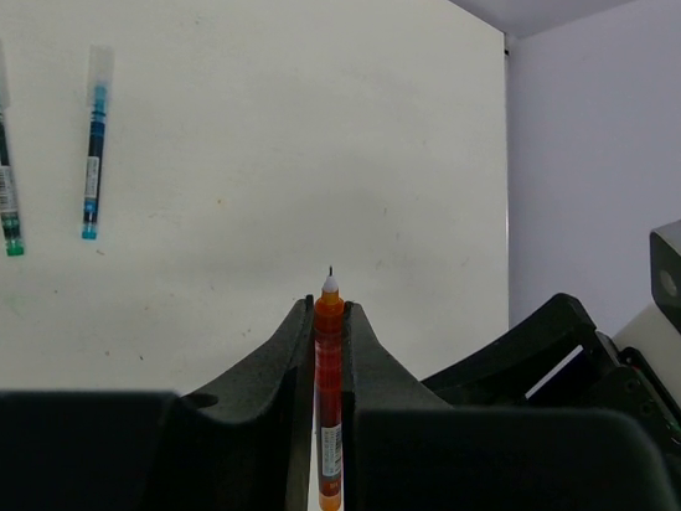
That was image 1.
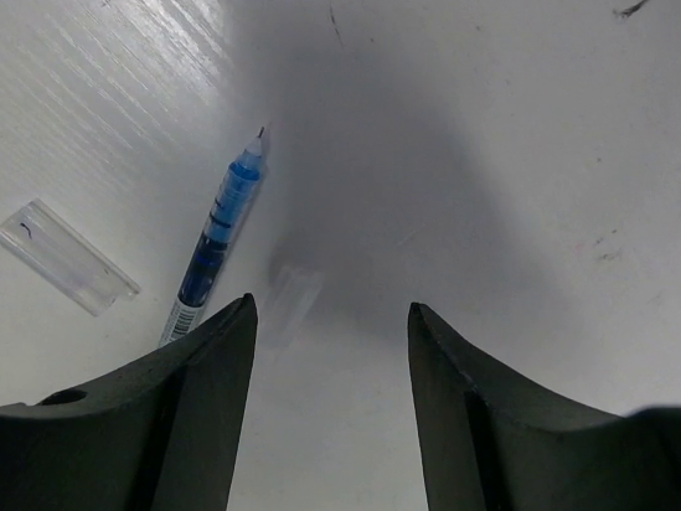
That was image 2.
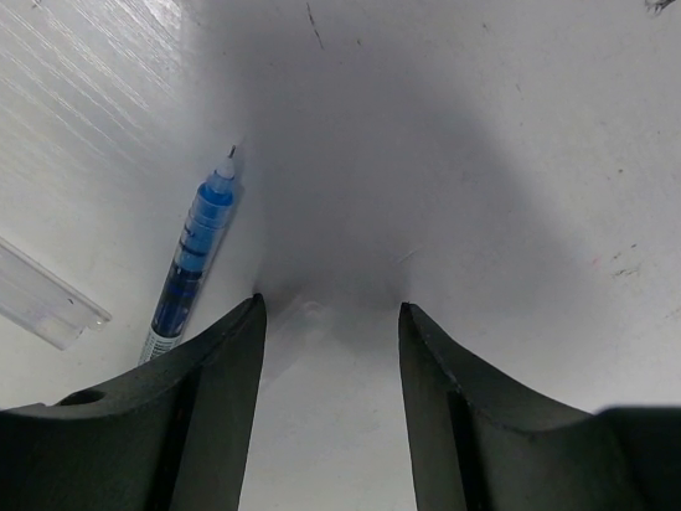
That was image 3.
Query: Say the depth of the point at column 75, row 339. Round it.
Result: 16 centimeters.
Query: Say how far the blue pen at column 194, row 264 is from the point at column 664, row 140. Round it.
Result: 13 centimeters.
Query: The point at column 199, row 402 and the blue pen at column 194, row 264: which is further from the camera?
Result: The blue pen at column 194, row 264.
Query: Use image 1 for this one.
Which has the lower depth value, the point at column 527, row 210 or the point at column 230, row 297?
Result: The point at column 230, row 297.
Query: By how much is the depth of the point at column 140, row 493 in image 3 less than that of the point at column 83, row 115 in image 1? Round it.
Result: 29 centimeters.
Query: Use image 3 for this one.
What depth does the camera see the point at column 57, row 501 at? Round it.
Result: 5 centimeters.
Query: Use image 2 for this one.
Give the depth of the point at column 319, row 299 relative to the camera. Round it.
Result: 17 centimeters.
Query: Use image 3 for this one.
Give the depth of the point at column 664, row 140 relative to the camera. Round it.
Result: 12 centimeters.
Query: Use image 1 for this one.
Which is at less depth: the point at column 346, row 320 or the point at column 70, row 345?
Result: The point at column 346, row 320.
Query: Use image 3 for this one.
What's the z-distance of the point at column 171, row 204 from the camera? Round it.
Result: 13 centimeters.
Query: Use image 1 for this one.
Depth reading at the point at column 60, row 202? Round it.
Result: 34 centimeters.
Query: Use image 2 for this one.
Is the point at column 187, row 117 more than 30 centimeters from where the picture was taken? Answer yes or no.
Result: No.
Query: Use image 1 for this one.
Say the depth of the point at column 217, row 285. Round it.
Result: 43 centimeters.
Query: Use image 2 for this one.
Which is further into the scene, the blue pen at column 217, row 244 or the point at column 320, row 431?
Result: The point at column 320, row 431.
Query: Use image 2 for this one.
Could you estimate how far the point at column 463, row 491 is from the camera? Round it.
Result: 8 centimeters.
